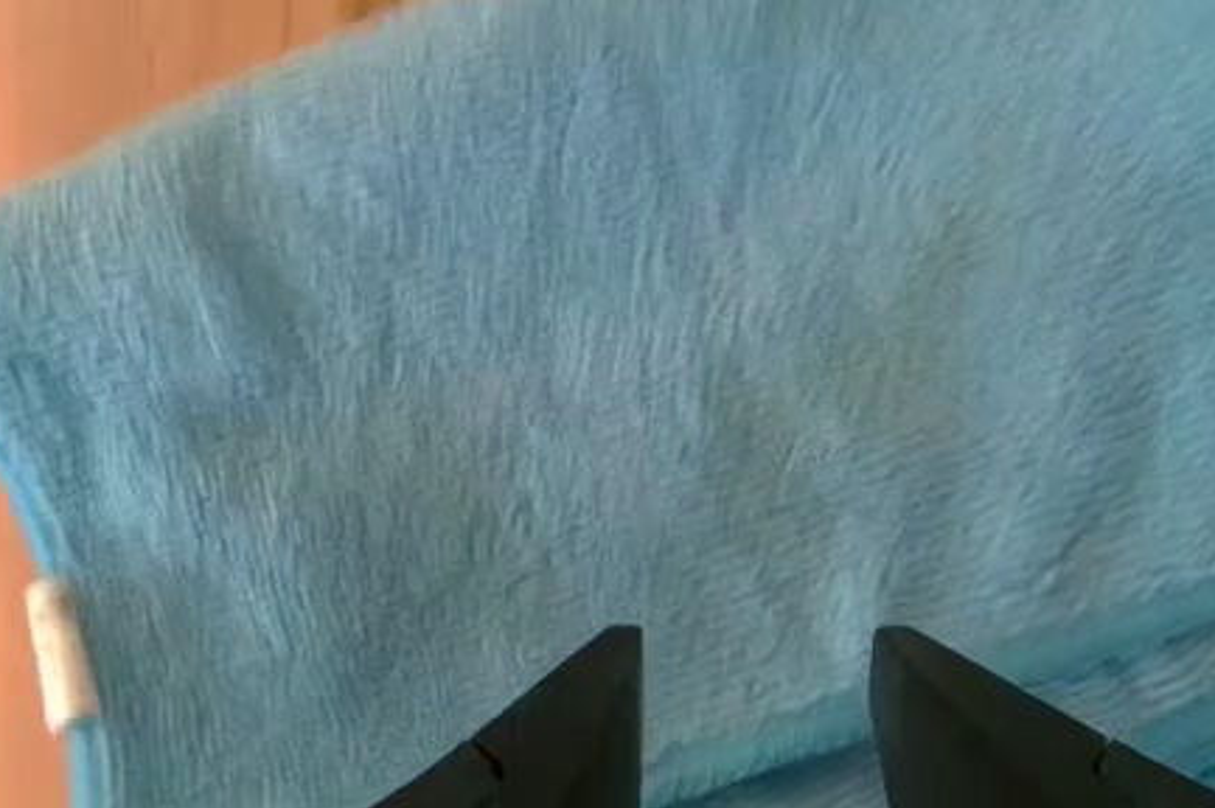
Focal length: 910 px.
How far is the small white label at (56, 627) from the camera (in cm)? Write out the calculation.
Real size: about 2.3 cm
Edges: (48, 577), (73, 718)
Size in pixels = sqrt((73 - 48)^2 + (718 - 577)^2) = 143 px
Distance = focal length * real size / size in pixels = 910 * 2.3 / 143 = 14.6 cm
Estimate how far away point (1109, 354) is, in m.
0.141
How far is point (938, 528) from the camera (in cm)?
14.1
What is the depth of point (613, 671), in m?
0.090
